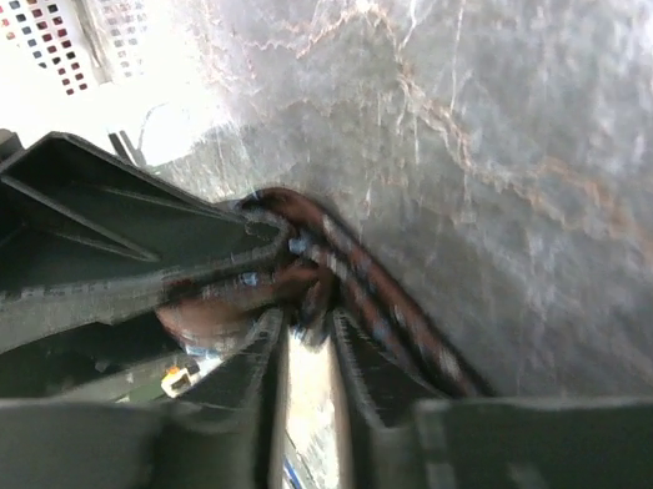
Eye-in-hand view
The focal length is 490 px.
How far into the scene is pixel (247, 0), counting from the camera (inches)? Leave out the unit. 5.0
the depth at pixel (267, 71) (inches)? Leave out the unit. 5.3
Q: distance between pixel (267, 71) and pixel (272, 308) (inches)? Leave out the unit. 2.6
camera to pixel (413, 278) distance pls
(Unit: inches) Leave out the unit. 4.4
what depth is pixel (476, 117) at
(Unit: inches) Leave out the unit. 2.9
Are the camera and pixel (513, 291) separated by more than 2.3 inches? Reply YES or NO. YES
